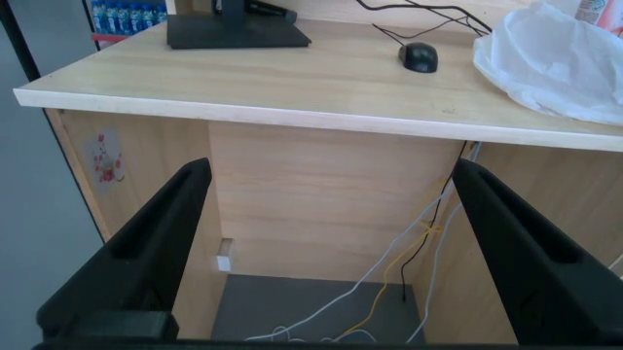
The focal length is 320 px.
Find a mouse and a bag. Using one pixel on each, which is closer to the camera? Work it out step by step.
Mouse: pixel (420, 58), depth ≈ 45.7 cm
Bag: pixel (555, 58), depth ≈ 34.7 cm
Depths: 34.7 < 45.7
Closer to the camera: bag
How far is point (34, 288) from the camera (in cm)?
122.2
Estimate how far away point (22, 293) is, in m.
1.185
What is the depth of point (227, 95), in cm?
33.6
